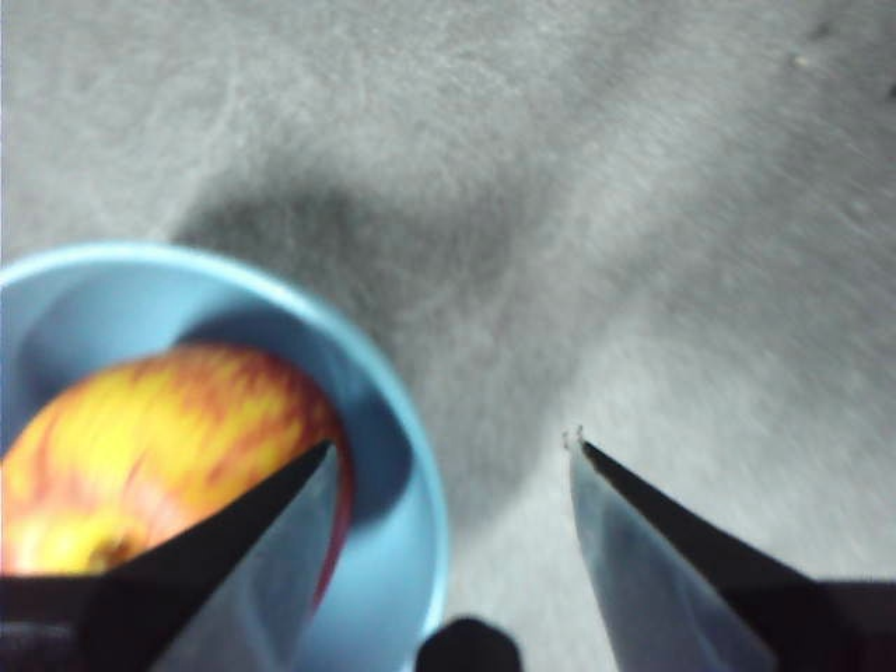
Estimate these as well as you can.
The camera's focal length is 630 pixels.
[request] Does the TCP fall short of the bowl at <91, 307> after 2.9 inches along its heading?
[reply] nope
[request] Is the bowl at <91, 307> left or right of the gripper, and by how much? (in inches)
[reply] 3.5 inches to the left
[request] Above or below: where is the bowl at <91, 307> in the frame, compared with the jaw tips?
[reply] above
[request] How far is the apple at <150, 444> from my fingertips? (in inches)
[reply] 2.3 inches
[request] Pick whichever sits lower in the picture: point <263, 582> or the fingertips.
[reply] point <263, 582>
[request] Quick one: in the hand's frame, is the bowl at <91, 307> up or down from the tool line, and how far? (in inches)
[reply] 0.9 inches up
